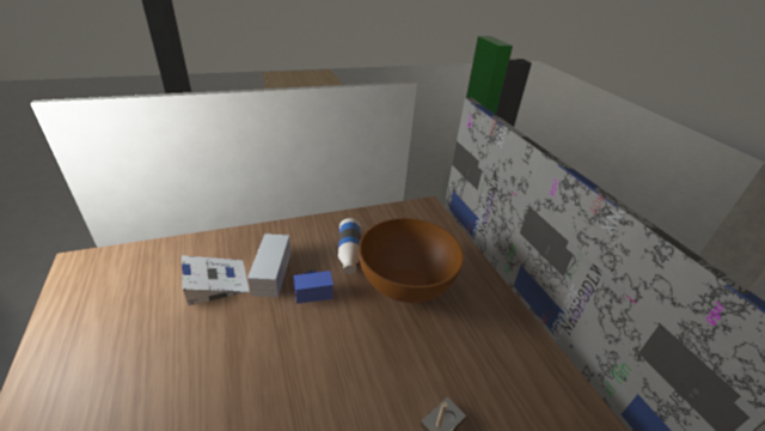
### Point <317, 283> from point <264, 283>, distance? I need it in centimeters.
11.5

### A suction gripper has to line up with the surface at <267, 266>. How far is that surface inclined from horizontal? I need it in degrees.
0

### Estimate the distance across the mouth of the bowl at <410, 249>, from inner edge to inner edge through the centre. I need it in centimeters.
22.8

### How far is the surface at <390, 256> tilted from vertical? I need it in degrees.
43

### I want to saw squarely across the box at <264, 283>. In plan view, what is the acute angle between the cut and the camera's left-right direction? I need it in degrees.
2

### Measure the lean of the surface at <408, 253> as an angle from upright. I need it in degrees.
42

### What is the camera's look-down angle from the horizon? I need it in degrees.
36

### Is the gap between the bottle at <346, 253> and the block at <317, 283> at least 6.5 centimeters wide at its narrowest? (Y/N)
N

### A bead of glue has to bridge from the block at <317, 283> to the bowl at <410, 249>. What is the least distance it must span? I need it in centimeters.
7.3

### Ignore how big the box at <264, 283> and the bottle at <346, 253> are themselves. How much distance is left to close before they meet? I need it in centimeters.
12.3

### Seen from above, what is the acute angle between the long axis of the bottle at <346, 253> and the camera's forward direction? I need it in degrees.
6

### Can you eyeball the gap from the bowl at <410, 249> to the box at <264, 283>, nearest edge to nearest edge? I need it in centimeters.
18.1

